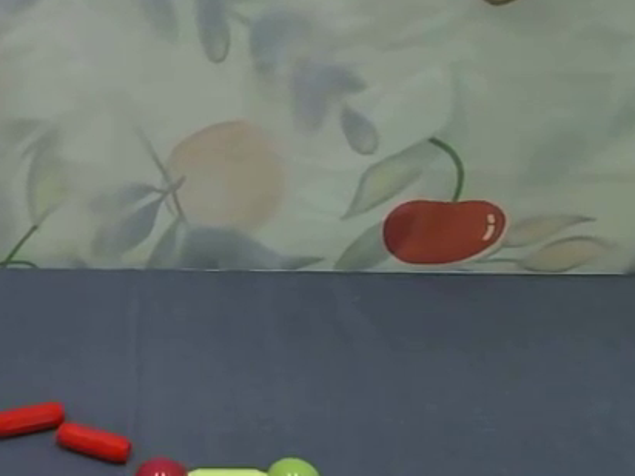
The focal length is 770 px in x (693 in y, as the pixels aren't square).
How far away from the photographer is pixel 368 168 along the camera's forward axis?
26.14 inches

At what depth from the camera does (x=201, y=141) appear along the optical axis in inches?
25.53

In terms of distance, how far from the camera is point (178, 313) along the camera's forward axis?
2.135ft

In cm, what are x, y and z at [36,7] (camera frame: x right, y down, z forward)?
(-20.3, -19.1, 53.8)

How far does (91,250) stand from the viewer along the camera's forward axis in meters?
0.693

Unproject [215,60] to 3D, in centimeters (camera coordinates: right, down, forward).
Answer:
(-7.9, -15.4, 60.4)

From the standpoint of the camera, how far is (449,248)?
73.5cm

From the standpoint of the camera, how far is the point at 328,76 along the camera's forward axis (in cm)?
61.5

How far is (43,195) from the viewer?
65.2 cm

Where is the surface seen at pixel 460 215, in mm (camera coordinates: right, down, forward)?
(115, -21, 712)

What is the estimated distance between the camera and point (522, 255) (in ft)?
2.493

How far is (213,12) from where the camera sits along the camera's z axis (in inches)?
22.65
